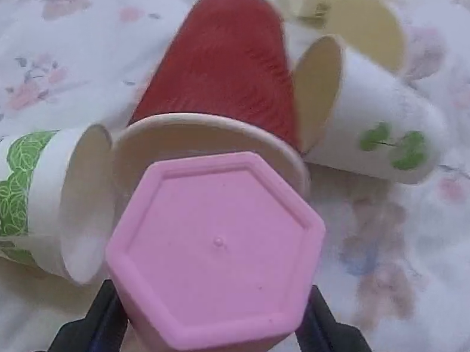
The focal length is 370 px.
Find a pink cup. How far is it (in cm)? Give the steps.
Pixel: (215, 244)
Opposite edges: (122, 216), (305, 307)
Span in pixels = sqrt((305 - 122)^2 + (307 - 216)^2) = 204 px
Actual span ≈ 4.6 cm
Depth = focal length * actual span / span in pixels = 370 * 4.6 / 204 = 8.3 cm
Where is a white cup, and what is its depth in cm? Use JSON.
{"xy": [368, 123], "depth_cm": 15.8}
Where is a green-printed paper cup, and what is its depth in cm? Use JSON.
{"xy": [33, 199], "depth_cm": 12.6}
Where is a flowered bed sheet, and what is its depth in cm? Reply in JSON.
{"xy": [33, 0], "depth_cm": 24.2}
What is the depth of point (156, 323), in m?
0.072
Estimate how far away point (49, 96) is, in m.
0.213
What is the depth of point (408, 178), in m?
0.183
